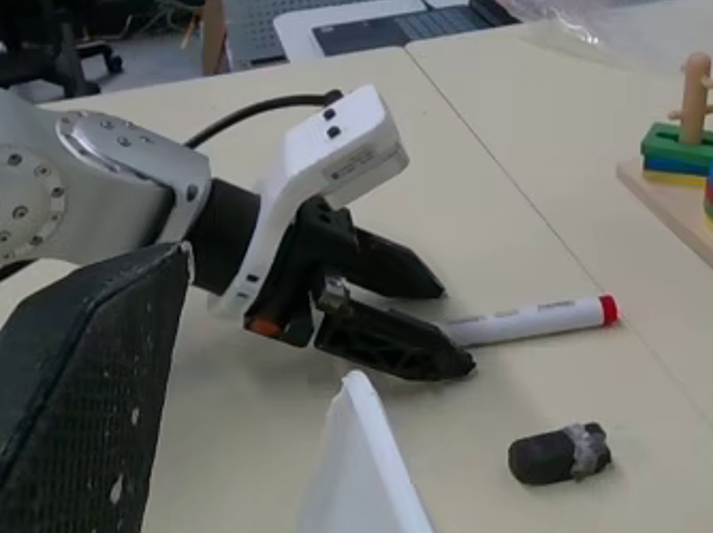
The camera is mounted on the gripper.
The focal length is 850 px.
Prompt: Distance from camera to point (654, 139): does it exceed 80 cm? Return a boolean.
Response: False

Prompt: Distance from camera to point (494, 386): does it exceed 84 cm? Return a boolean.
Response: False

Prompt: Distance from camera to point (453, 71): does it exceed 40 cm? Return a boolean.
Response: True

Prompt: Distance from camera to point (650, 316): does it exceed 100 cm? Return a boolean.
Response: False

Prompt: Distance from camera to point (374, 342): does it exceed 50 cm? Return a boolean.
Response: False

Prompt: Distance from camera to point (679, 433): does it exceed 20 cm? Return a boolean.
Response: True

